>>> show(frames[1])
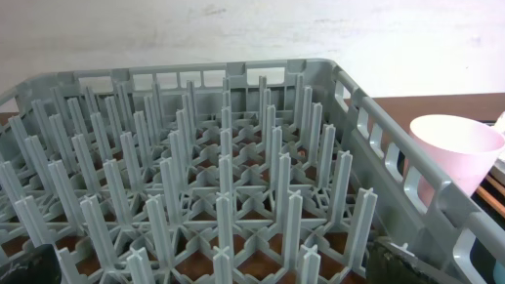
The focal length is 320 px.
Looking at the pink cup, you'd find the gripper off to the left in this shot.
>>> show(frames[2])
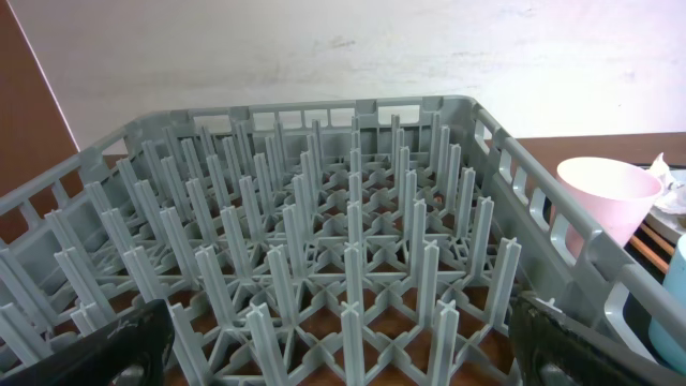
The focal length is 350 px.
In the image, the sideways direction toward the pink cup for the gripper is right.
